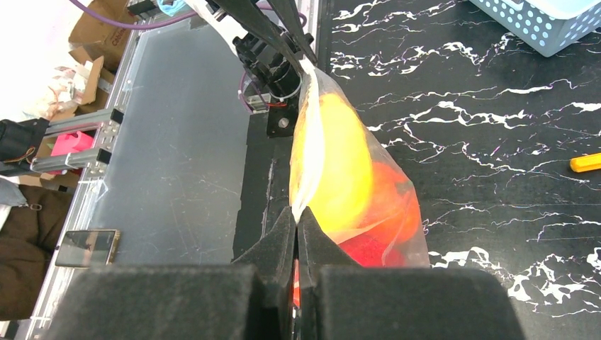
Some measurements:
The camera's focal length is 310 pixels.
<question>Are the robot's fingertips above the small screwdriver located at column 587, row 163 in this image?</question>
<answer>No.</answer>
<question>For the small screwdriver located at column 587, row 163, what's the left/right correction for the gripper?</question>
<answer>Right by 33.0 centimetres.</answer>
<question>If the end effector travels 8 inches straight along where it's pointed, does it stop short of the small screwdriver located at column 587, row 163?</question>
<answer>No.</answer>
